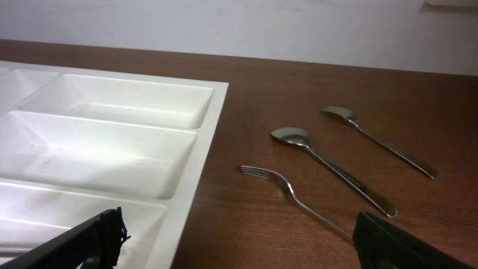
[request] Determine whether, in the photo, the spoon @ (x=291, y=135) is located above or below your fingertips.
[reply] above
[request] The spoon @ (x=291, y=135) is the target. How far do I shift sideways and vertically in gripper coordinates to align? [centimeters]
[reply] 7.8 to the right and 7.9 down
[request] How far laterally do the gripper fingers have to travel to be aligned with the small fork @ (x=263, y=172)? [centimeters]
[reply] 3.3 to the right
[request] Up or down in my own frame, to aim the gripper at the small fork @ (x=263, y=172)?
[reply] down
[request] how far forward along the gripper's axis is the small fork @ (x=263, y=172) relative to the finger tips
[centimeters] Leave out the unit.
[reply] 19.1
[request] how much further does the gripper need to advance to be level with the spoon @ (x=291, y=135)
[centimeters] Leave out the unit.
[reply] 25.1
